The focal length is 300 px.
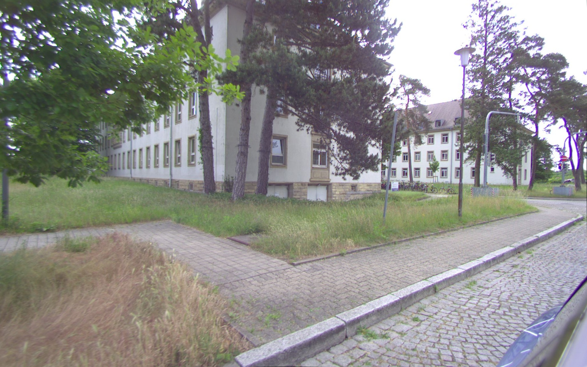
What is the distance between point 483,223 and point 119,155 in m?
44.7

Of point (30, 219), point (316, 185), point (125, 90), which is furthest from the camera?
point (316, 185)

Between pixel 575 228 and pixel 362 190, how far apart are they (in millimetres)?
17290

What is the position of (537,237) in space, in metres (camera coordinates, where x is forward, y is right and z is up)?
(7.86, 6.42, -1.43)

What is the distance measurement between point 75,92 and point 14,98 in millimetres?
762

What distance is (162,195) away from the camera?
15.5 metres

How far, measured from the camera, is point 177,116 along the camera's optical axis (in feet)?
83.3

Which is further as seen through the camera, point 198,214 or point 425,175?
point 425,175

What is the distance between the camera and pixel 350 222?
6809 millimetres

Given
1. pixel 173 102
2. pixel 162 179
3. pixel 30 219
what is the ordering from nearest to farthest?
pixel 173 102, pixel 30 219, pixel 162 179

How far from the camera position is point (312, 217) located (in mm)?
7860

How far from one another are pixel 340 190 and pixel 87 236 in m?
20.8

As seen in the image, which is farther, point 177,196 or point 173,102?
point 177,196

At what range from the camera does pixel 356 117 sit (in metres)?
13.7

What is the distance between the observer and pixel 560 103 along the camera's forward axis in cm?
3324

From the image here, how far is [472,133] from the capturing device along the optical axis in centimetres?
3488

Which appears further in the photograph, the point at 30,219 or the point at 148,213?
the point at 148,213

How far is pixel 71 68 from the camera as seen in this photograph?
284 centimetres

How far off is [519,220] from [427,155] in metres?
59.9

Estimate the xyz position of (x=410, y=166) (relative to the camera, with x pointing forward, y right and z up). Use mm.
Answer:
(57134, 22803, 2367)

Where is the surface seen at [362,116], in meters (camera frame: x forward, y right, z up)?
(16.28, 3.92, 3.28)

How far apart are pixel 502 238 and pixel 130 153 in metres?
39.1

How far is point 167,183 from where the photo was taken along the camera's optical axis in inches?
1048
